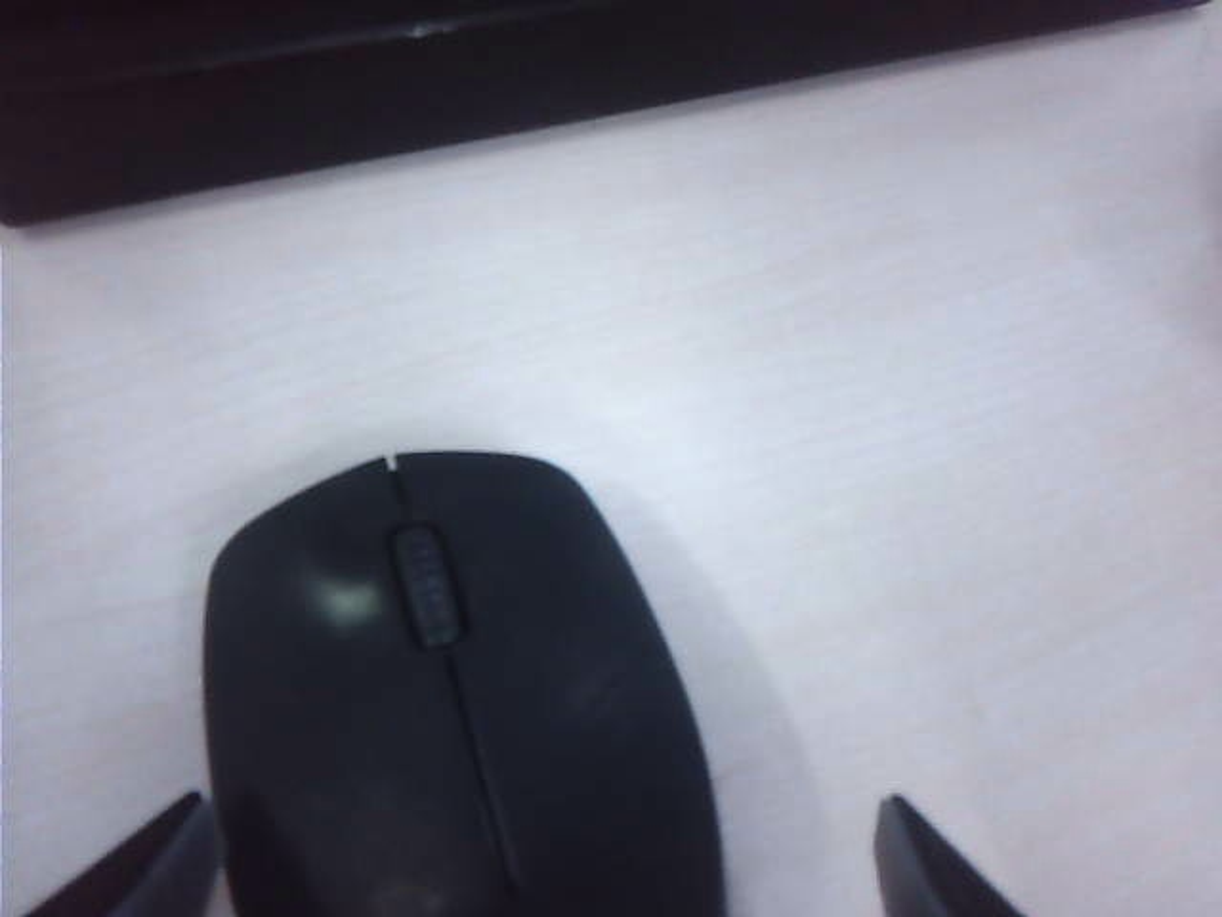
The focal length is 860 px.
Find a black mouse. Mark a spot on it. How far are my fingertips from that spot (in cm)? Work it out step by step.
Where the fingertips would meet: at (542, 808), depth ≈ 9.5 cm
Black mouse: at (461, 698), depth ≈ 11.0 cm
Forward = object depth - fingertip depth = 11.0 - 9.5 = 1.5 cm
Right of the fingertips ≈ -1.2 cm
Down from the fingertips ≈ -0.8 cm
Distance = √(forward² + right² + down²) = √(1.5² + (-1.2)² + (-0.8)²) = 2.1 cm
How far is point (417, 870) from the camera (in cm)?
9.9
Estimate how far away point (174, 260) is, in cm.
15.3
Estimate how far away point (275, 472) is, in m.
0.143
